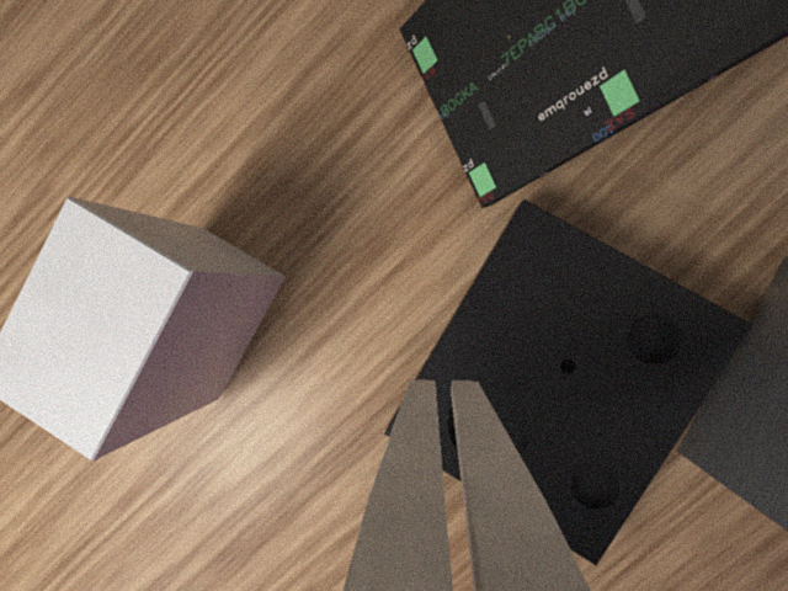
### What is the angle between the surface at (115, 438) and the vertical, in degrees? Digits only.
0

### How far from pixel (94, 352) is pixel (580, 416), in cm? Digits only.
20

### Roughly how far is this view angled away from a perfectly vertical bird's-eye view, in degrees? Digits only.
7

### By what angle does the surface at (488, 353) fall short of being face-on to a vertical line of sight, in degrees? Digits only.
0

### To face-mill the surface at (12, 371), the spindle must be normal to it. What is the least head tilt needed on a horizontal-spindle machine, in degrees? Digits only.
90

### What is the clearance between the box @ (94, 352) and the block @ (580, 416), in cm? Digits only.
9

